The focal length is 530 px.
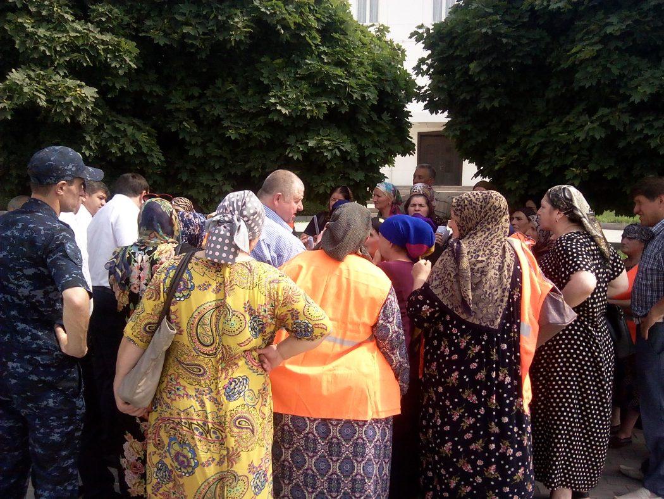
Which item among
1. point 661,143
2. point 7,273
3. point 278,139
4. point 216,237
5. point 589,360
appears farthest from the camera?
point 278,139

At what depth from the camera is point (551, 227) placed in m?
3.42

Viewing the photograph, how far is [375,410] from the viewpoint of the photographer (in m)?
2.62

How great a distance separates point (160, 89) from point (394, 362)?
4783 mm

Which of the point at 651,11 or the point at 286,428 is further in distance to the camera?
the point at 651,11

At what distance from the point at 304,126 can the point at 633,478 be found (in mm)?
4627

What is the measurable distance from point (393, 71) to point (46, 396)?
536 cm

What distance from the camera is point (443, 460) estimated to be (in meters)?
2.89

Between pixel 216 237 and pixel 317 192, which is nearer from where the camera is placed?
pixel 216 237

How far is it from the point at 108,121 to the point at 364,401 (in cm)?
479

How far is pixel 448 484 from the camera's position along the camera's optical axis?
114 inches

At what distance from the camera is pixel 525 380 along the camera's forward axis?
2.87 meters

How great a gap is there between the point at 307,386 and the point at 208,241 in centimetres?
90

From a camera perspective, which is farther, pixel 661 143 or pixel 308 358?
pixel 661 143

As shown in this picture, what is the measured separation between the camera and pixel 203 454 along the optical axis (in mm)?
2166

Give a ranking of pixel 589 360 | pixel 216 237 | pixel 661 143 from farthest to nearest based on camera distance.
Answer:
pixel 661 143, pixel 589 360, pixel 216 237

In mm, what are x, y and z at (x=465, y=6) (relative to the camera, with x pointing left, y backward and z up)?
(-1500, -5965, 2719)

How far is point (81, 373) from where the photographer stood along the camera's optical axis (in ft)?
9.14

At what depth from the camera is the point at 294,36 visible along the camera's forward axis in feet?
20.4

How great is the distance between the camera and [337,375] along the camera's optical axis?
2.59 meters

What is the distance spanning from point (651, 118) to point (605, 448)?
121 inches

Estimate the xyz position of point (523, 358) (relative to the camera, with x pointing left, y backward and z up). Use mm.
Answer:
(-1018, -2830, -580)

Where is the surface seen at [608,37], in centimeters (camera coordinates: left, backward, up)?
(-260, -501, 199)
